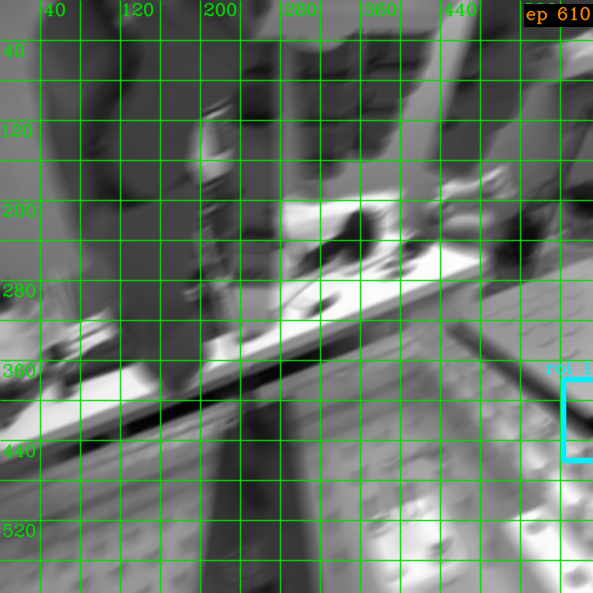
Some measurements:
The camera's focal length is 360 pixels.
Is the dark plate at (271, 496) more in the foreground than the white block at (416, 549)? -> No
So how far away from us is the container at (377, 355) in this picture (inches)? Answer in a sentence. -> From the lens, the container at (377, 355) is about 15.0 in away.
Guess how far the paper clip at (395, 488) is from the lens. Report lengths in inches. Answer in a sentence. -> The paper clip at (395, 488) lies at roughly 9.1 in from the camera.
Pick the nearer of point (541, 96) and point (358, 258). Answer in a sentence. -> In the comparison between point (541, 96) and point (358, 258), the closer to the camera is point (358, 258).
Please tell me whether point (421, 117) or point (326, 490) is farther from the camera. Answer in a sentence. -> When point (421, 117) and point (326, 490) are compared by camera distance, the farther is point (421, 117).
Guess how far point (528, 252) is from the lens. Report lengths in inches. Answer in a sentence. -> Point (528, 252) is at a depth of 104.0 in.
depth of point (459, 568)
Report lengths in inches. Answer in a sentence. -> From where the picture was taken, point (459, 568) is about 6.9 in away.
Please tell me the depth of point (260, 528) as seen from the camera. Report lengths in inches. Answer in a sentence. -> The depth of point (260, 528) is 9.0 in.
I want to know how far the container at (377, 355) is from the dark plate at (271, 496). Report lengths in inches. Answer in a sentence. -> The distance separating the container at (377, 355) and the dark plate at (271, 496) is roughly 7.0 in.
